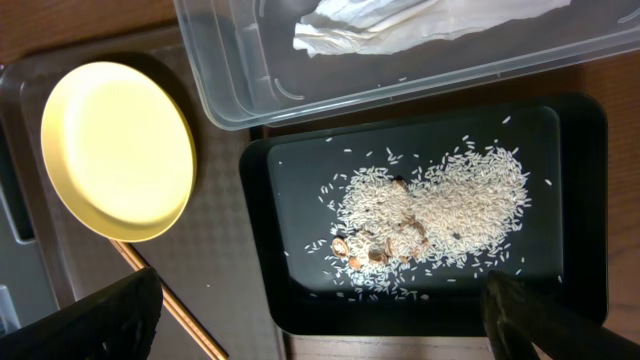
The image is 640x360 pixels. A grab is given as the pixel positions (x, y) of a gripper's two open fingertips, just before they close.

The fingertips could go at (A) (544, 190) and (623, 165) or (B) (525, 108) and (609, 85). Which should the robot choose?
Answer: A

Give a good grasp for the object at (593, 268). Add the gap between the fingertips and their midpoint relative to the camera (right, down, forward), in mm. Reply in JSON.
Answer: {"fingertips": [[546, 193], [622, 179]], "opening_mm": 51, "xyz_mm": [208, 6, 250]}

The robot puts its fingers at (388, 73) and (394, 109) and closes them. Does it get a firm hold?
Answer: Yes

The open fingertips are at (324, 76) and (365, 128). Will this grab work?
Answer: Yes

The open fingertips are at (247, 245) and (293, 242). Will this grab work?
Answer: Yes

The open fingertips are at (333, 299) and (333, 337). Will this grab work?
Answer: Yes

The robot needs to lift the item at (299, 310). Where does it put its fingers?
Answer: [[250, 258], [295, 257]]

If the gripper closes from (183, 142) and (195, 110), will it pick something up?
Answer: No

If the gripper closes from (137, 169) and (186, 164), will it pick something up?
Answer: No

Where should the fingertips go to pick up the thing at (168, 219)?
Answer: [[167, 174], [219, 174]]

